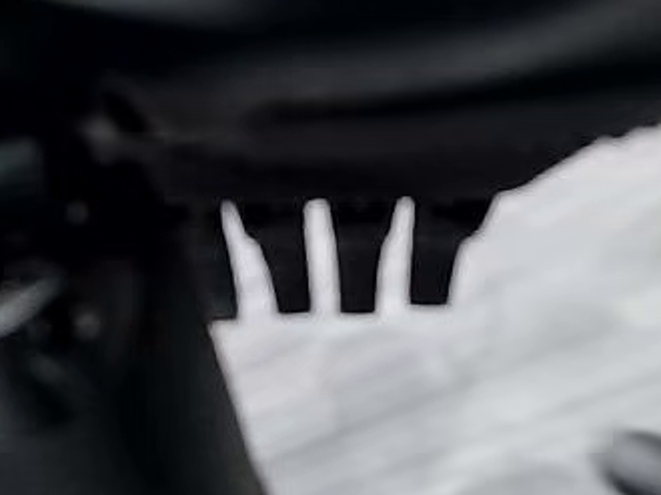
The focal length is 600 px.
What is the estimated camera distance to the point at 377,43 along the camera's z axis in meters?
0.056

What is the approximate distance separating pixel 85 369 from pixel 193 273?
2.0cm

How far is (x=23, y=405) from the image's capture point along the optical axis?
6.2 centimetres

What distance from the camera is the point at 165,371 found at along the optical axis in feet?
0.236

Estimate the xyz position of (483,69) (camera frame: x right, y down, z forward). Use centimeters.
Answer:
(1.4, -1.6, 5.6)

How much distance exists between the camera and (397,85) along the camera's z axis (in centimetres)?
5.8

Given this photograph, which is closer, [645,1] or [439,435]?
[645,1]

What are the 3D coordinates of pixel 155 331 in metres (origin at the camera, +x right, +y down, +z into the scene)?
(-0.020, 0.010, 0.071)

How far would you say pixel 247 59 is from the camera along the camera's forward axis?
0.191 ft

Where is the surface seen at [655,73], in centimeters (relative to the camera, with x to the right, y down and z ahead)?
(3.1, -1.7, 5.9)

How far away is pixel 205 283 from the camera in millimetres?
103

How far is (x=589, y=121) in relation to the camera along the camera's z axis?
0.208 feet

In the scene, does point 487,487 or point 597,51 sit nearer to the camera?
point 597,51

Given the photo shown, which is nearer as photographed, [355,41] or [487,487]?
[355,41]

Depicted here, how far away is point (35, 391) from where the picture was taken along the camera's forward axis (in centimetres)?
6.3

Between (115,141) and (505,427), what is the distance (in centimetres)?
59.8

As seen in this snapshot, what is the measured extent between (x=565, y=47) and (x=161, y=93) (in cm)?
3.7

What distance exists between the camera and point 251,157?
0.070 metres

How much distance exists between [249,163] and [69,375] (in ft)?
0.100

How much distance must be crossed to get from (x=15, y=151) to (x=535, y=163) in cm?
5.6
